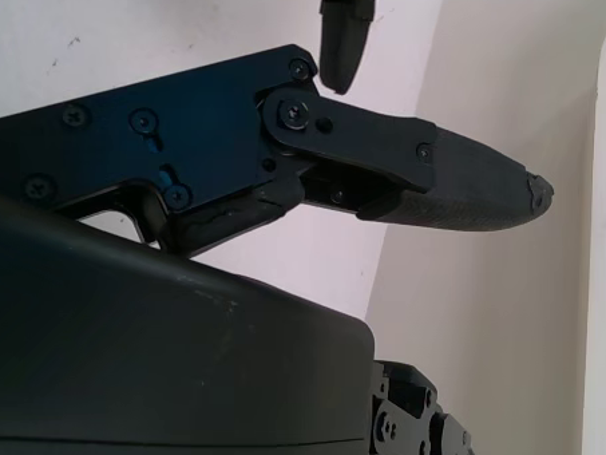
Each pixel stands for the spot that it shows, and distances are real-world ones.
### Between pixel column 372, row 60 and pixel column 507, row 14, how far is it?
about 0.268m

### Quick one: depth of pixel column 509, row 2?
about 0.676m

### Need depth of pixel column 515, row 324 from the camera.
about 0.546m

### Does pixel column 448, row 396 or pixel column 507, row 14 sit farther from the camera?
pixel column 507, row 14

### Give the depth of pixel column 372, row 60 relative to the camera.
about 0.535m

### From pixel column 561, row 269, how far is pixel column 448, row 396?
about 0.179m

